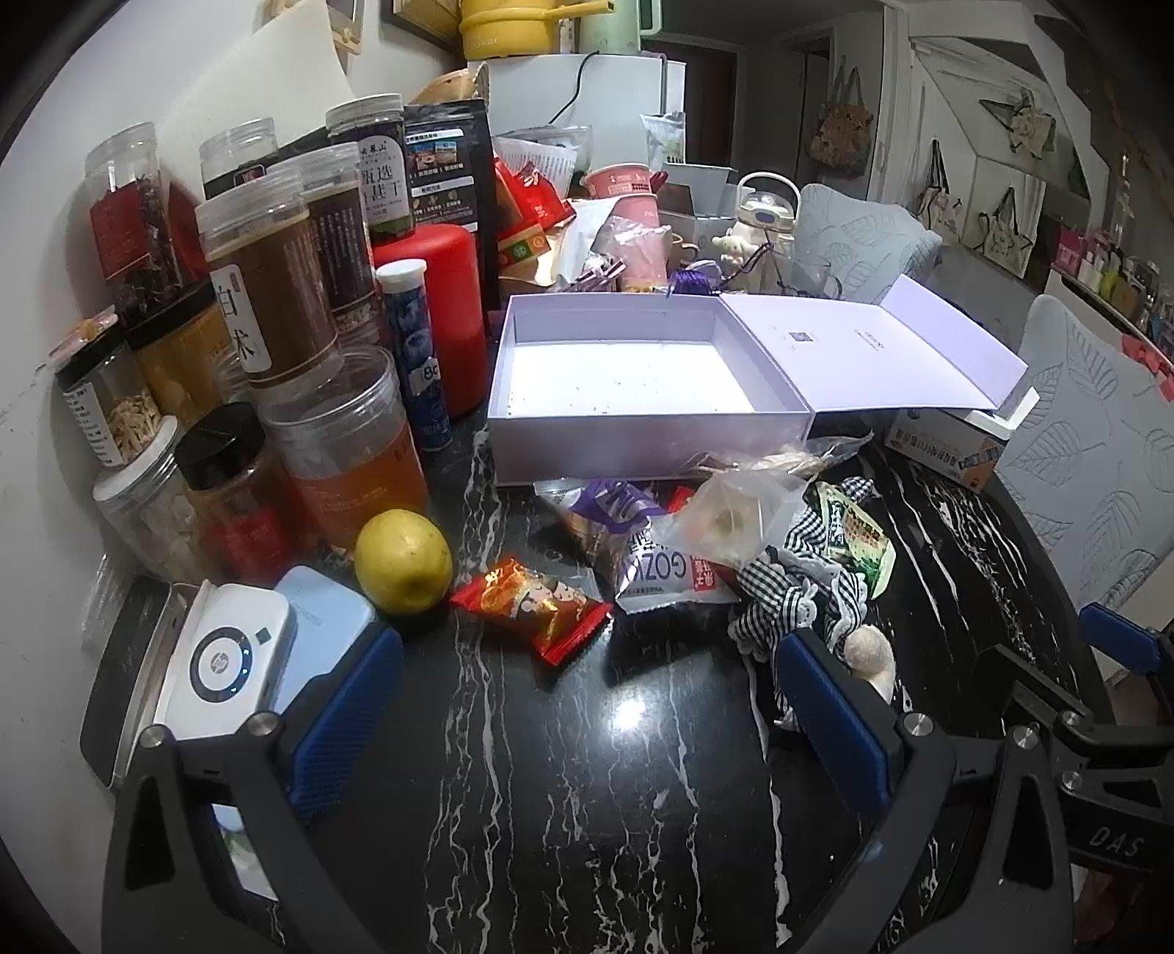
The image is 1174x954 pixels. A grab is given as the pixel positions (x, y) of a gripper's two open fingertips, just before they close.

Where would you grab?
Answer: [[500, 657], [561, 578]]

